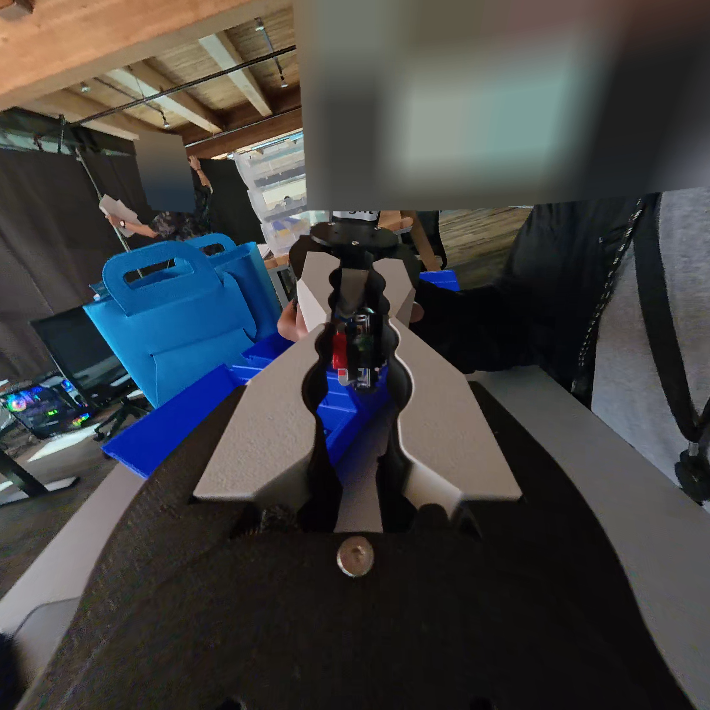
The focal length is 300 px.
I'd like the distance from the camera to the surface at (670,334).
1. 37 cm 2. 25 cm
2.
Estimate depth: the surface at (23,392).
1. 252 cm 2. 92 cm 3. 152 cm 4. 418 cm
1.
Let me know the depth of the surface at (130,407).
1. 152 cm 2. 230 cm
2.
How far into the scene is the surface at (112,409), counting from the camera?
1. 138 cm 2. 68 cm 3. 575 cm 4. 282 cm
4.
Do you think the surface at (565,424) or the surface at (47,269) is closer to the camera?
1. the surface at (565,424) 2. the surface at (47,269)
1.
